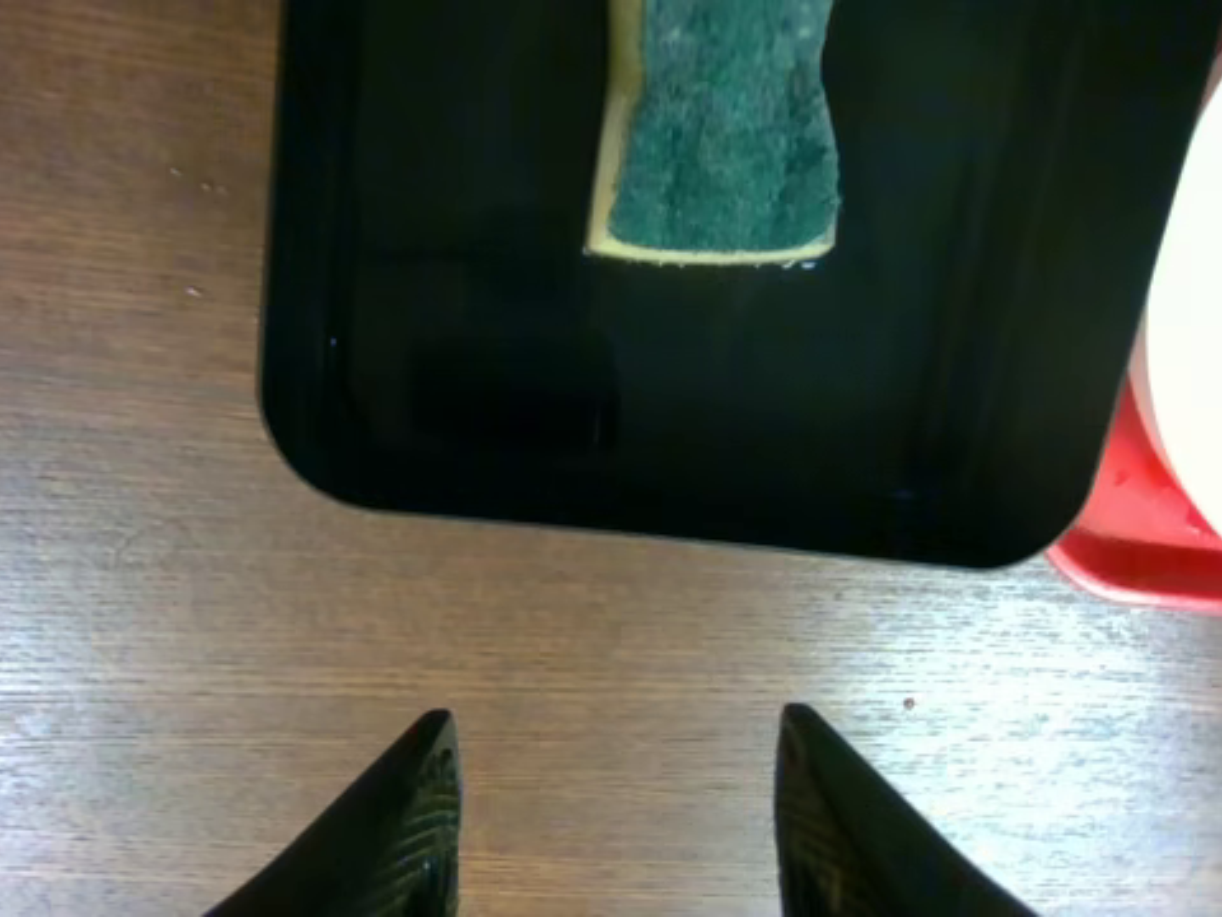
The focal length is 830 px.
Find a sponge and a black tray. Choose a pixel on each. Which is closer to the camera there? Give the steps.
Sponge: pixel (714, 187), depth ~ 17.5 cm
Black tray: pixel (843, 406), depth ~ 22.2 cm
Comparison: 17.5 < 22.2
Closer: sponge
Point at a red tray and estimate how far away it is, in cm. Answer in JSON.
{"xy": [1139, 551], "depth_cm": 24.1}
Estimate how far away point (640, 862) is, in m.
0.253
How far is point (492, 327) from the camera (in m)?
0.206
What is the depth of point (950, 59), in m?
0.204
